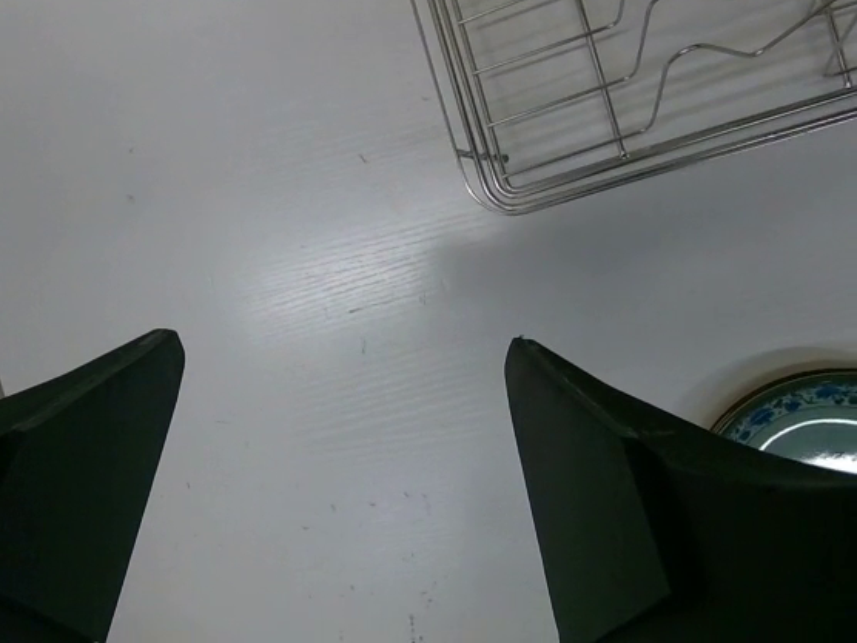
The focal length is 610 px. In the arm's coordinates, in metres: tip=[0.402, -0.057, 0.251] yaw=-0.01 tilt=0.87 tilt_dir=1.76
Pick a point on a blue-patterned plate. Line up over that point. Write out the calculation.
Blue-patterned plate: at (800, 418)
Going straight down, the gripper lands at: (443, 292)
Offset right in the image ≈ 0.196 m
Offset up in the image ≈ -0.065 m
Image right, in the arm's axes = (cos(yaw), sin(yaw)) = (cos(-0.01), sin(-0.01)) = (1.000, -0.010)
Image up, in the arm's axes = (-sin(yaw), cos(yaw)) = (0.010, 1.000)
Move = offset right × image right + offset up × image up = 0.196 × (1.000, -0.010) + (-0.065) × (0.010, 1.000) = (0.195, -0.067) m
Goal = tip + move = (0.402, -0.057) + (0.195, -0.067) = (0.597, -0.124) m
Distance to move = √(0.195² + (-0.067)²) = 0.206 m
Lined up already (within 0.02 m)? 0.206 ≥ 0.02, so no
